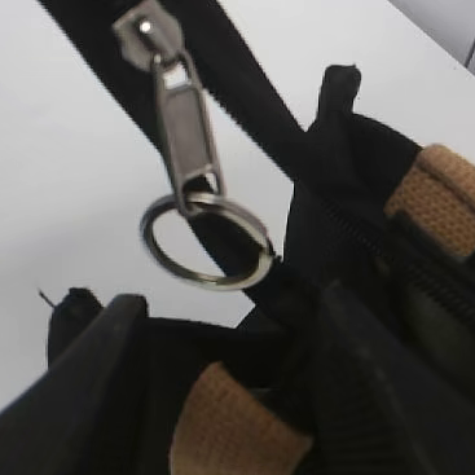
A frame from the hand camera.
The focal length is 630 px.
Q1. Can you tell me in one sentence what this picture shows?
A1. A close-up of a metal zipper pull with a ring through it on a black strip of fabric, with black gripper fingers bearing orange-brown textured pads nearby and a pale surface behind.

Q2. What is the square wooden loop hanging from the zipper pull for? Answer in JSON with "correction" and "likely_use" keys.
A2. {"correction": "the loop is a round metal ring, not a square wooden one", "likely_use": "probably to make the zipper pull easier to grab"}

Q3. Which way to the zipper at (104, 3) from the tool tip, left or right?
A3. left

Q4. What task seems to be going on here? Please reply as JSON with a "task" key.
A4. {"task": "apparently working a zipper on a black fabric item, with the gripper near the zipper pull"}

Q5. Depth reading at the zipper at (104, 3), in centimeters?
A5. 8.8 cm

